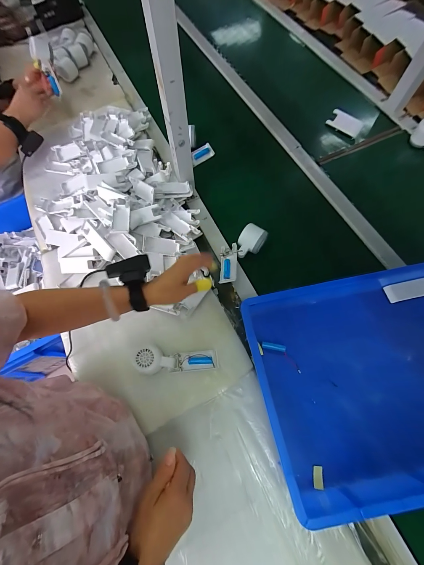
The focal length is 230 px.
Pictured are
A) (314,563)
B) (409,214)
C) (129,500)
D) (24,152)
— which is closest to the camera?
(129,500)

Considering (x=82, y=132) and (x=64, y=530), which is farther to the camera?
(x=82, y=132)

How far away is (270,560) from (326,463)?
0.570 ft

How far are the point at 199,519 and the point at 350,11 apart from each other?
157.4 centimetres

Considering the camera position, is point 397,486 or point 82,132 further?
point 82,132

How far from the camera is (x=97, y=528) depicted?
0.665 ft

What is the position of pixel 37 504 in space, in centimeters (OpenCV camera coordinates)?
(-14.9, 18.9, 17.7)

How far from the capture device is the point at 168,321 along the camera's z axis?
51.6 cm

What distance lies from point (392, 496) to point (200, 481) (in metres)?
0.30

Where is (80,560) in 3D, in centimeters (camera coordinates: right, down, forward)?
(-11.3, 23.9, 17.7)

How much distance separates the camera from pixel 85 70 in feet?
2.94

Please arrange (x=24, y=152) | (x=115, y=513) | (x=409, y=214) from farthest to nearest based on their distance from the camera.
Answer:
(x=409, y=214), (x=24, y=152), (x=115, y=513)

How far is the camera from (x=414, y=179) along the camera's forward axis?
0.76 meters

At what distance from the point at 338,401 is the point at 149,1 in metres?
0.72

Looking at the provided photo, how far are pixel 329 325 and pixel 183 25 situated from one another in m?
1.21

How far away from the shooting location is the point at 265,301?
1.529ft

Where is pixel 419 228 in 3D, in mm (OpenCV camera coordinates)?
(614, -156, 752)

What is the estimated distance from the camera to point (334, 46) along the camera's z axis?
0.94 metres

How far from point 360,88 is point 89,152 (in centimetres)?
91.6

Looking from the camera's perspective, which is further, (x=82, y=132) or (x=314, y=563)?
(x=82, y=132)

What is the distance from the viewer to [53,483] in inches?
7.47

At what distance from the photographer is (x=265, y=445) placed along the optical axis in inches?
16.56

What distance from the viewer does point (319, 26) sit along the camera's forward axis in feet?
3.35
